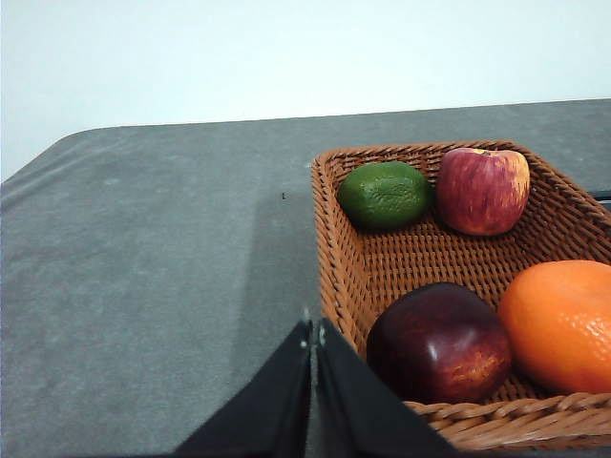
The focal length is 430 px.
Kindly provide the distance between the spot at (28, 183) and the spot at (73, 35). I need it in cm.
26.0 cm
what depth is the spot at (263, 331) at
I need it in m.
0.302 m
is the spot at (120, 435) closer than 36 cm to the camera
Yes
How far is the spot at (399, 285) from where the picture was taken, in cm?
32.0 cm
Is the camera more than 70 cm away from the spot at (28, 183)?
No
